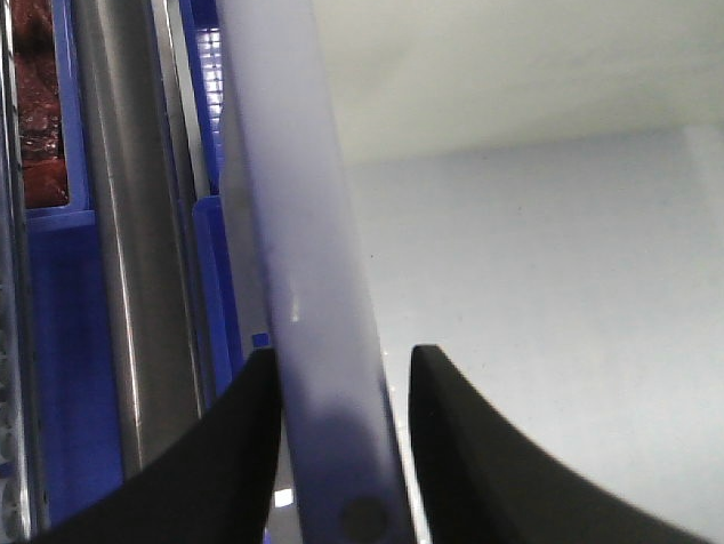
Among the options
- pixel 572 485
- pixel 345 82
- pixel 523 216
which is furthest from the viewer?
pixel 523 216

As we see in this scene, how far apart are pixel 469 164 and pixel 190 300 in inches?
7.04

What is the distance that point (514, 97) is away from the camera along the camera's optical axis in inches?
11.30

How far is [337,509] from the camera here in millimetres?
90

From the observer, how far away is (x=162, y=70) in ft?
1.115

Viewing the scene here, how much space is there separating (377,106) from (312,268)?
185mm

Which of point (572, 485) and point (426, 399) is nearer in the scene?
point (572, 485)

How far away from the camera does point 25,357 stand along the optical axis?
0.295 m

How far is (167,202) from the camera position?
0.312m

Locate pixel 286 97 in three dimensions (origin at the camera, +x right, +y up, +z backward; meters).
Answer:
(-0.015, 0.033, -0.106)

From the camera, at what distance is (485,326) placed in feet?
1.030

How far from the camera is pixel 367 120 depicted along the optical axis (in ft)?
0.898

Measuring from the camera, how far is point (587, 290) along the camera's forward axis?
329 millimetres

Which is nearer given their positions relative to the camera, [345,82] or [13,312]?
[345,82]

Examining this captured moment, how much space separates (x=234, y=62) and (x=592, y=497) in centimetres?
9.2

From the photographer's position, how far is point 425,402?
0.102 meters

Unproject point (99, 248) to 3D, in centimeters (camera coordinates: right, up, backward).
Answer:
(-14.3, 1.3, -30.5)

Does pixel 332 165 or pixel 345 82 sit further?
pixel 345 82

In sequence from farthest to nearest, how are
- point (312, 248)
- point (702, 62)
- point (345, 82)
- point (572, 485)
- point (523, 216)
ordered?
1. point (523, 216)
2. point (702, 62)
3. point (345, 82)
4. point (312, 248)
5. point (572, 485)

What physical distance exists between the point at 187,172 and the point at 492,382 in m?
0.212

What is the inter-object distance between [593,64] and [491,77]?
4.9cm

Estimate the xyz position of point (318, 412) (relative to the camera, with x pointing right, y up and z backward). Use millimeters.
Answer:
(-7, -23, -94)

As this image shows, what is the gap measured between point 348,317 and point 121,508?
45mm
